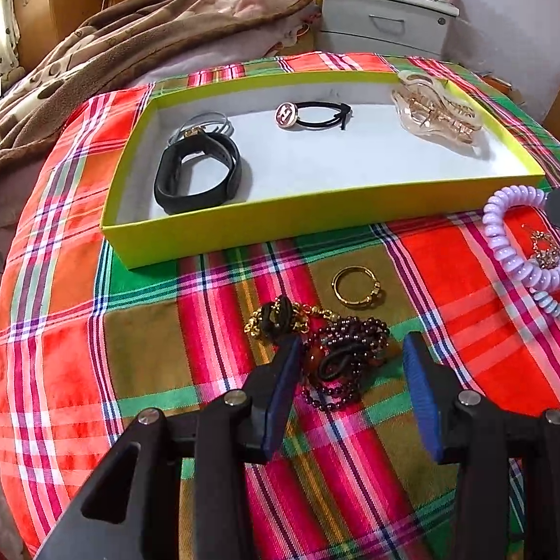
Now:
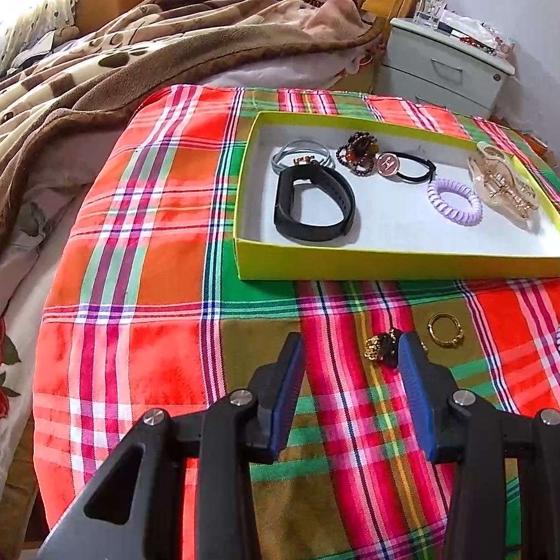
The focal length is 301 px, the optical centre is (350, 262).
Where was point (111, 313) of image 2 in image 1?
[31, 327]
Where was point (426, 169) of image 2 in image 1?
[338, 112]
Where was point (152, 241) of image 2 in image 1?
[61, 251]
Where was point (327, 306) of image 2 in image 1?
[208, 280]
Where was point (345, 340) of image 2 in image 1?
[228, 316]
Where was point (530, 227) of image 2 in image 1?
[478, 153]
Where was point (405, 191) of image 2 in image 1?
[311, 139]
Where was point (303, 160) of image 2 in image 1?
[190, 132]
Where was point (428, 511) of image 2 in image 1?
[353, 521]
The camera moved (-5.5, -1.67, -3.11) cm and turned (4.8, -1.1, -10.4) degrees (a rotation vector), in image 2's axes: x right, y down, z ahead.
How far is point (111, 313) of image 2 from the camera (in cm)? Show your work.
Match in image 1: (31, 327)
Lens distortion: too large to triangulate
Depth ≈ 12.6 cm
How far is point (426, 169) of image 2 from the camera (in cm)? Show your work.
Match in image 1: (338, 112)
Lens distortion: too large to triangulate
Depth ≈ 27.4 cm
